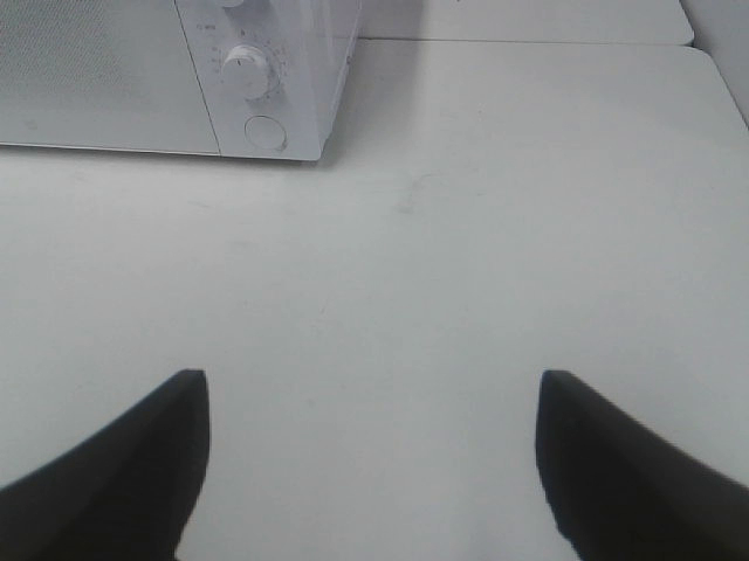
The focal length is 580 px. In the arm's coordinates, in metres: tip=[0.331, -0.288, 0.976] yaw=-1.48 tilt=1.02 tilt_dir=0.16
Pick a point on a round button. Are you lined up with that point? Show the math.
Round button: pixel (263, 131)
Going straight down, the gripper lands: below the image
Gap right in the image ≈ -0.112 m
Gap up in the image ≈ 0.349 m
Image right, in the arm's axes = (cos(yaw), sin(yaw)) = (cos(-1.48), sin(-1.48)) = (0.091, -0.996)
Image up, in the arm's axes = (-sin(yaw), cos(yaw)) = (0.996, 0.091)
Move = gap right · image right + gap up · image up = -0.112 · (0.091, -0.996) + 0.349 · (0.996, 0.091) = (0.337, 0.143) m
Goal = tip + move = (0.331, -0.288) + (0.337, 0.143) = (0.668, -0.145) m
Distance to move = √(0.337² + 0.143²) = 0.366 m
Lined up (within 0.02 m)? 0.366 ≥ 0.02, so no
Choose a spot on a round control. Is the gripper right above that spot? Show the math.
Round control: pixel (248, 73)
Going straight down, the gripper lands: below the image
Gap right in the image ≈ -0.106 m
Gap up in the image ≈ 0.335 m
Image right, in the arm's axes = (cos(yaw), sin(yaw)) = (cos(-1.48), sin(-1.48)) = (0.091, -0.996)
Image up, in the arm's axes = (-sin(yaw), cos(yaw)) = (0.996, 0.091)
Move = gap right · image right + gap up · image up = -0.106 · (0.091, -0.996) + 0.335 · (0.996, 0.091) = (0.324, 0.136) m
Goal = tip + move = (0.331, -0.288) + (0.324, 0.136) = (0.655, -0.152) m
Distance to move = √(0.324² + 0.136²) = 0.351 m
Lined up (within 0.02 m)? 0.351 ≥ 0.02, so no
